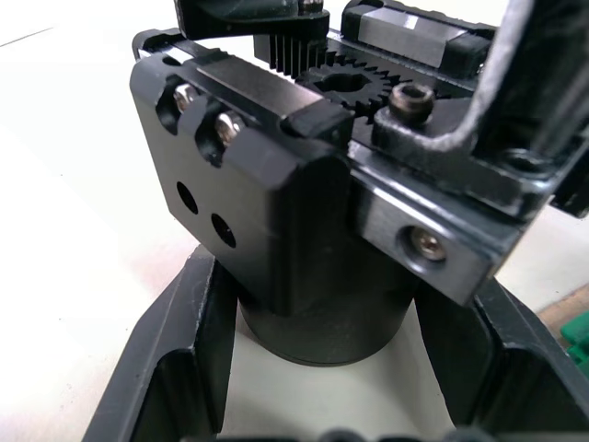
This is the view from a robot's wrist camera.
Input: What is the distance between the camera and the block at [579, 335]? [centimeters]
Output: That's 8.7 cm.
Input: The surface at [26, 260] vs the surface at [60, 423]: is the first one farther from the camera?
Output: yes
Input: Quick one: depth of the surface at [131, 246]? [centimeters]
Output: It's about 11.2 cm away.
